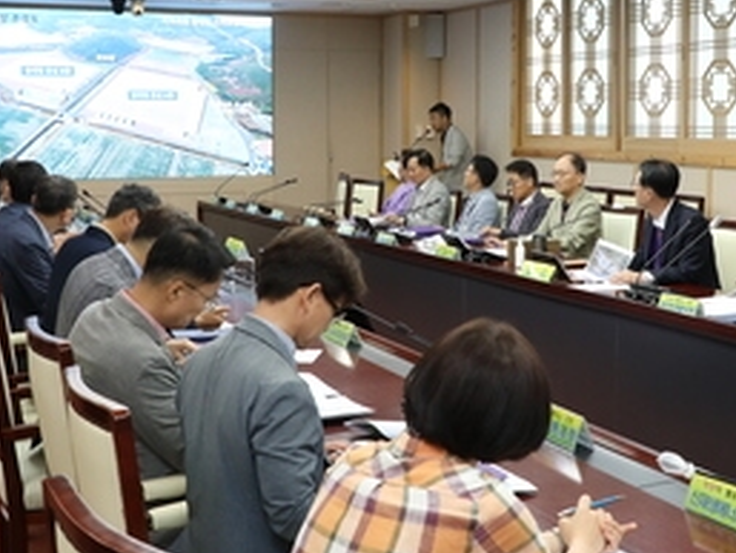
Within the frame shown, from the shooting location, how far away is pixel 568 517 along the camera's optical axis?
178 cm

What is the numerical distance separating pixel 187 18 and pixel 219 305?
25.0 ft

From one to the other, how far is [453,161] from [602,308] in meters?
6.55

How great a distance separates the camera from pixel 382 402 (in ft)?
8.99

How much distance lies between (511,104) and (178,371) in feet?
25.0

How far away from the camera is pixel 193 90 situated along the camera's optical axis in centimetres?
1118

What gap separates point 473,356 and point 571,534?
36cm

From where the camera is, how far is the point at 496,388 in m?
1.48

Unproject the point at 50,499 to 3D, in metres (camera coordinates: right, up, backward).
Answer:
(-0.40, -0.28, -1.43)

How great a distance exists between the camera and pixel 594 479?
2134 mm

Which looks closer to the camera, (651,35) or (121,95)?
(651,35)

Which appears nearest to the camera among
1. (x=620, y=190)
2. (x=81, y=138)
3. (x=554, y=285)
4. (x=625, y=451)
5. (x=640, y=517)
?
(x=640, y=517)

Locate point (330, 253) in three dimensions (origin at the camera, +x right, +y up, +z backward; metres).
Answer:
(-0.07, 0.04, -2.15)

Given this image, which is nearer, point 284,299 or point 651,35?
point 284,299

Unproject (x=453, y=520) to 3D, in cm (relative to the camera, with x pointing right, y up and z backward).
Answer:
(11, -30, -137)

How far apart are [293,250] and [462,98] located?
891 cm

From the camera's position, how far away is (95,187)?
36.0ft

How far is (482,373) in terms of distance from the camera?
1.49 metres

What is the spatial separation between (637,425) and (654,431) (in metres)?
0.10

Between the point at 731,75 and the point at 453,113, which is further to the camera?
the point at 453,113

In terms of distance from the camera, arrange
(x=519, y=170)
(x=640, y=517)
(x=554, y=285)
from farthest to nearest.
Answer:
(x=519, y=170) → (x=554, y=285) → (x=640, y=517)

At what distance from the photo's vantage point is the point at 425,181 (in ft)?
25.5

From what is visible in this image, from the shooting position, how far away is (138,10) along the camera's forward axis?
10.2 m
